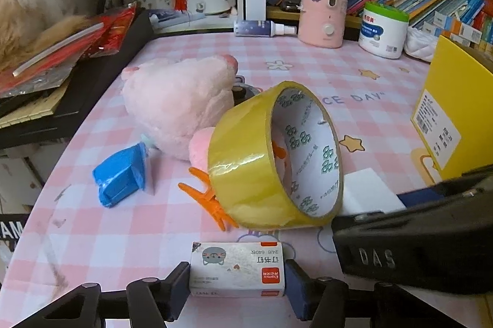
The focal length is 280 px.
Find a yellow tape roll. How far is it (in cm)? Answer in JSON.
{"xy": [247, 185], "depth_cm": 13.6}
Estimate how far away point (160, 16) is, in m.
0.54
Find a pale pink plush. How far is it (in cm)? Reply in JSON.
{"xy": [173, 100], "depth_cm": 17.6}
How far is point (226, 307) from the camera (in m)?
0.15
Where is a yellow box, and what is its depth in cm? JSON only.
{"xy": [467, 131], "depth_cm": 17.8}
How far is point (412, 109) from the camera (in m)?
0.30
